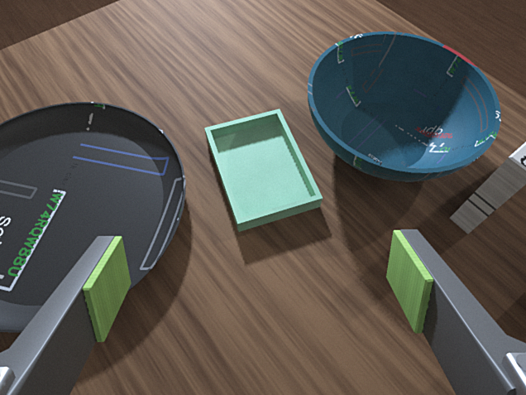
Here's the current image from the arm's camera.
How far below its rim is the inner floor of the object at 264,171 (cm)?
0.8 centimetres

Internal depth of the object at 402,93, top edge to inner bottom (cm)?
3.8 centimetres

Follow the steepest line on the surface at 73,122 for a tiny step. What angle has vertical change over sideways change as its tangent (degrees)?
25 deg

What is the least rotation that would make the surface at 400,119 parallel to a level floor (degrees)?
0 deg

